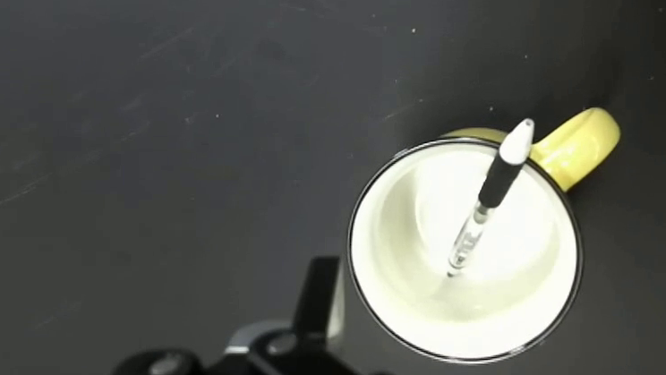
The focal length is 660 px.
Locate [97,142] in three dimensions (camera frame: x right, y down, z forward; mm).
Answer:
(-138, -26, 405)

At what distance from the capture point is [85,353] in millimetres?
442

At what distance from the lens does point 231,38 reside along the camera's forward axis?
0.37 metres

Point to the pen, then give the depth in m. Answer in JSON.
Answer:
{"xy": [500, 179], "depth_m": 0.245}

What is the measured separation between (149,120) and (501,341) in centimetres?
23.8

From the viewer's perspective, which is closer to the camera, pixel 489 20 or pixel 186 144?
pixel 489 20

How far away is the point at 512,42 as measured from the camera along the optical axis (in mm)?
322

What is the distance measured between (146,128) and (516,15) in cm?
21.7

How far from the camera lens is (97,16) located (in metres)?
0.39

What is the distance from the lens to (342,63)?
35.0 cm

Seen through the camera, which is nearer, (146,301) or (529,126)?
(529,126)

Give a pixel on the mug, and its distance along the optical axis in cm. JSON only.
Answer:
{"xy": [464, 340], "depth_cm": 27.4}

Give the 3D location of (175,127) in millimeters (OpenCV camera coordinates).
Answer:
(-89, -34, 387)

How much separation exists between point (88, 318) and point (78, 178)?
0.09 metres

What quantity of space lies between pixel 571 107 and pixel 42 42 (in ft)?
0.98

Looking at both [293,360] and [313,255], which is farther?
[313,255]

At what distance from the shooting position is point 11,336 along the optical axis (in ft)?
1.50

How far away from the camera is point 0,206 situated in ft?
1.43

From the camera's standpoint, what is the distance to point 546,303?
26.1 centimetres
